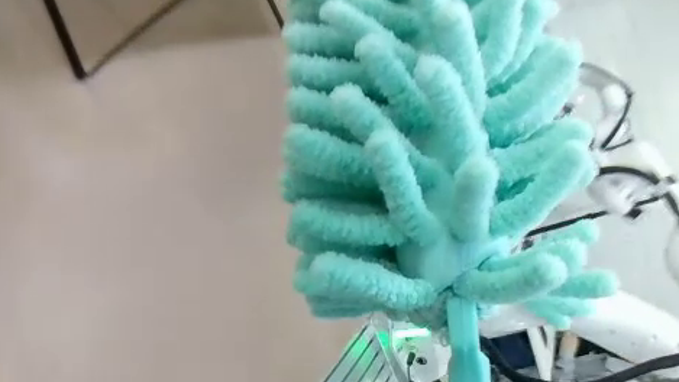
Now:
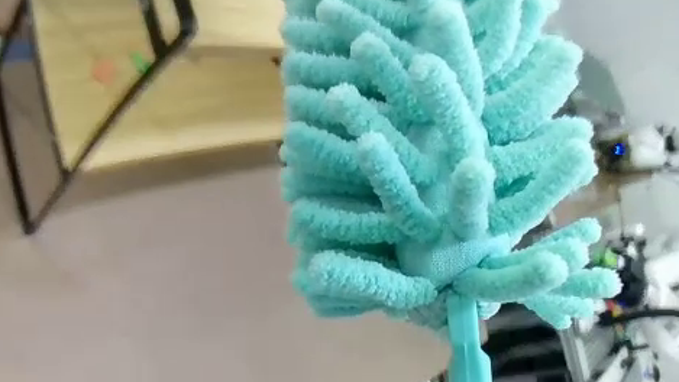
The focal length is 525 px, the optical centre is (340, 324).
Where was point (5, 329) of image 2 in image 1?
[72, 187]
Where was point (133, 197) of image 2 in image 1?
[174, 52]
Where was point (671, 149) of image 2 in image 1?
hidden
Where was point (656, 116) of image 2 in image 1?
hidden
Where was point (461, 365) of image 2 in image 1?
moved
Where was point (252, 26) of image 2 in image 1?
out of view
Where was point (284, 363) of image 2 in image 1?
hidden
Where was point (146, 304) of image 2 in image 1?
[207, 162]
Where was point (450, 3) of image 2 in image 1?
moved
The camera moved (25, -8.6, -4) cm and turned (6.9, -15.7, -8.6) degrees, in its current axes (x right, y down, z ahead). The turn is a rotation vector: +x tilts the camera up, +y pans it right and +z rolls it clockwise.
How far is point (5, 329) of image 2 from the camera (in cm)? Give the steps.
Match in image 1: (72, 187)
Lens distortion: too large to triangulate
Depth: about 45.2 cm
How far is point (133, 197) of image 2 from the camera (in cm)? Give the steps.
Match in image 1: (174, 52)
Lens distortion: too large to triangulate
Depth: about 57.6 cm
